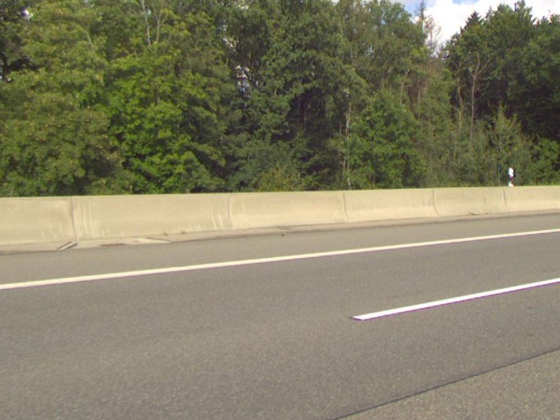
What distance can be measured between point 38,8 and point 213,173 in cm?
1748

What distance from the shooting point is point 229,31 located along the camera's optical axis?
7061 centimetres

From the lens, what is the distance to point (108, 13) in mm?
49777

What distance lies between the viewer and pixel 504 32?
7409 cm

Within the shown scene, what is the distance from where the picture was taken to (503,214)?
67.7 ft

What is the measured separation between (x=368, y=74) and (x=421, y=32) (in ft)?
26.4

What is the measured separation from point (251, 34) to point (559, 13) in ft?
93.6

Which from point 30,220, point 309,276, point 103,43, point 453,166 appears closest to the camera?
point 309,276

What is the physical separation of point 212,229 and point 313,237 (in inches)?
83.0

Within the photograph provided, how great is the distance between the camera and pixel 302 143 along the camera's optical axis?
68.0 metres

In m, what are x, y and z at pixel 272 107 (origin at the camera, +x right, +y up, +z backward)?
(-0.63, 9.14, -65.85)

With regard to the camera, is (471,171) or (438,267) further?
(471,171)

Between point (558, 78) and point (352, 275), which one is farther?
point (558, 78)

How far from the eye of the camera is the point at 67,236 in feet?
42.4

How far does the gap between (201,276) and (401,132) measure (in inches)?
1768

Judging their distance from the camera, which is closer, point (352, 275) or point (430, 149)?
point (352, 275)

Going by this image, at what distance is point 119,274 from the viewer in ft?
31.3

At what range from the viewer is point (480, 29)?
251 feet

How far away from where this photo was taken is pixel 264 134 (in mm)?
66478

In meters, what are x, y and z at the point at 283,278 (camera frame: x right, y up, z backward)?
(0.05, -0.85, -9.42)

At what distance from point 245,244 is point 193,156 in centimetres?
3548

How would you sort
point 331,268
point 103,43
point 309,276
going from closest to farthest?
point 309,276
point 331,268
point 103,43

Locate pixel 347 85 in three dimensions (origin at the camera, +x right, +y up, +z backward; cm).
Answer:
(602, 1073, -6349)
